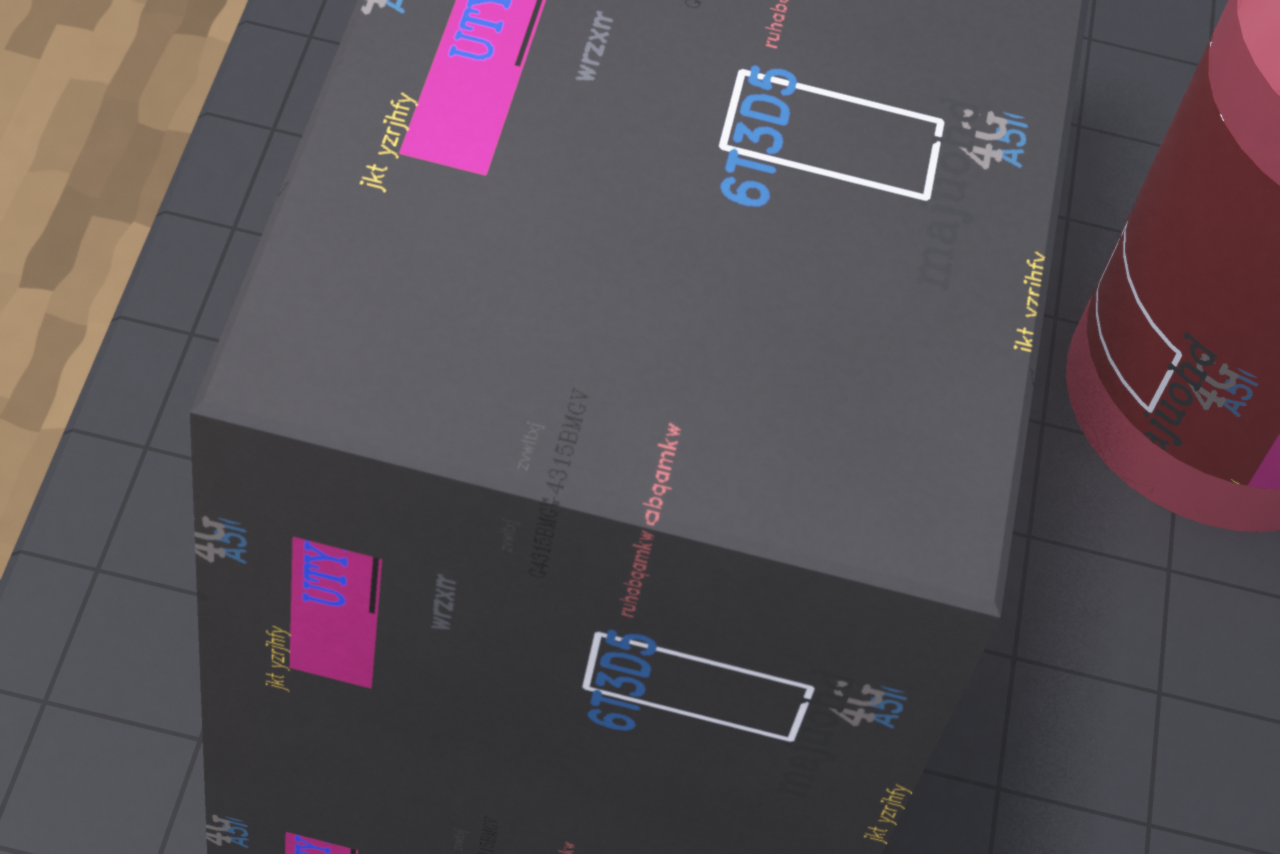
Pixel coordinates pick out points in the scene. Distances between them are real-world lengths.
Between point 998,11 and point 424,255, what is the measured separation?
0.204 feet

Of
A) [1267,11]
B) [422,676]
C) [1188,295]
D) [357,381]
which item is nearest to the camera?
[357,381]

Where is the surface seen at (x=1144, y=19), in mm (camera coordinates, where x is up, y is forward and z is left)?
(92, 539, -114)

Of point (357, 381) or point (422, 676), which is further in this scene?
point (422, 676)

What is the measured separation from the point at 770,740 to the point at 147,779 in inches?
8.59

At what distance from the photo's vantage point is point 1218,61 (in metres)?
0.40

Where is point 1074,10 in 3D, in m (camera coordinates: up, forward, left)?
(0.039, 0.223, -0.041)

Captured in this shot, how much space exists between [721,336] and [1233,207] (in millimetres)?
230

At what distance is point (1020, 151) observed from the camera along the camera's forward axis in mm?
211

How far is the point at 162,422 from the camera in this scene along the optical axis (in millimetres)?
442

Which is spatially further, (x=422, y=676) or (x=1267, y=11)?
(x=1267, y=11)

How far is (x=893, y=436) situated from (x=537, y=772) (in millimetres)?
52

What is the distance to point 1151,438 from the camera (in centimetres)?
45.0

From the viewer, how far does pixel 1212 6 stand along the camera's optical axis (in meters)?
0.54

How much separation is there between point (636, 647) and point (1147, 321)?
0.26 metres

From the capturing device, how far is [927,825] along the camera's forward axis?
415 mm

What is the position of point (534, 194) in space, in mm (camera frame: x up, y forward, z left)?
(20, 201, 9)

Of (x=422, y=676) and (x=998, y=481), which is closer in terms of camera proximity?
(x=998, y=481)

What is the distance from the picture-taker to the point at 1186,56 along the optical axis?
0.53 meters

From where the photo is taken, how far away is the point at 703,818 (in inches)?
8.68

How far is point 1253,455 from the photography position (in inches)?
17.33

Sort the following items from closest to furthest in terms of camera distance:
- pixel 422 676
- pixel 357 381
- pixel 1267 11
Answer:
pixel 357 381, pixel 422 676, pixel 1267 11

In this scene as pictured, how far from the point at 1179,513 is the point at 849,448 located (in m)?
0.28
